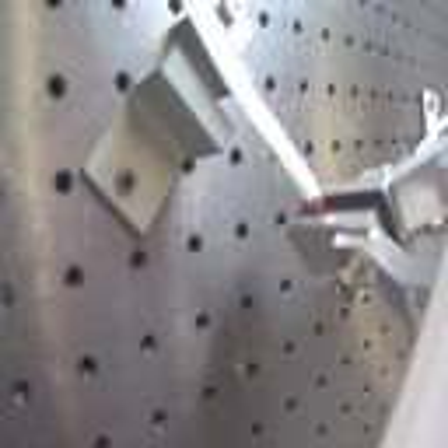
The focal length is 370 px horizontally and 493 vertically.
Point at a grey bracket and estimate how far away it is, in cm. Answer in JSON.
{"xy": [173, 117], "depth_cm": 12.0}
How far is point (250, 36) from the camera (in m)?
0.16
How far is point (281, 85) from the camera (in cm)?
17.3
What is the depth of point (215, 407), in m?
0.15
